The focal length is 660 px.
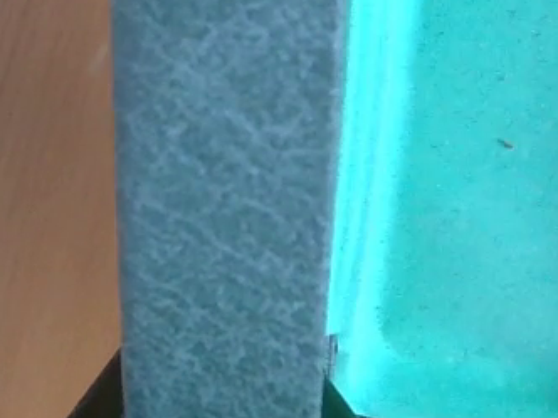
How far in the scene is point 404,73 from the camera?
11.8 centimetres

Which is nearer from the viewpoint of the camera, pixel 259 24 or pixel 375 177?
pixel 259 24

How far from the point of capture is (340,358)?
0.436ft

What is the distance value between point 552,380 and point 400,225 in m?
0.04

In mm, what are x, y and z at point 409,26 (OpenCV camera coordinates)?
(23, -32, 115)

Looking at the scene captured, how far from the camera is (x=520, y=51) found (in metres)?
0.11

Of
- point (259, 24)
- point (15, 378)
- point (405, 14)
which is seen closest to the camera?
point (259, 24)

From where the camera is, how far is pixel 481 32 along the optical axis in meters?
0.11

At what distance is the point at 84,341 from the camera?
9.51 inches

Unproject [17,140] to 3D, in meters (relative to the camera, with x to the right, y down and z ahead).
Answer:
(-0.100, -0.026, 0.242)

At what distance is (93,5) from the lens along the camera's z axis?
0.24 metres

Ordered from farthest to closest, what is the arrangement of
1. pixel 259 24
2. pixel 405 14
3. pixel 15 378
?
pixel 15 378
pixel 405 14
pixel 259 24

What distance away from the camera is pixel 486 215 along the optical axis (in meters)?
0.12

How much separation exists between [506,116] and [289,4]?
7.9 cm

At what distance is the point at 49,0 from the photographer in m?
0.24

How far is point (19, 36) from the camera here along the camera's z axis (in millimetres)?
243

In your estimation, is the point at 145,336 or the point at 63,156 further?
the point at 63,156

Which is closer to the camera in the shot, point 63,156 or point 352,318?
point 352,318

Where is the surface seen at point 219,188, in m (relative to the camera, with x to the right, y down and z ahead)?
(-0.005, -0.002, 0.053)

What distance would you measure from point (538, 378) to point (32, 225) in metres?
0.18

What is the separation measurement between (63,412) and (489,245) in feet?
0.58

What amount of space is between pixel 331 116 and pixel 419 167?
0.07m

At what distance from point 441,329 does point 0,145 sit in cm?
18.2
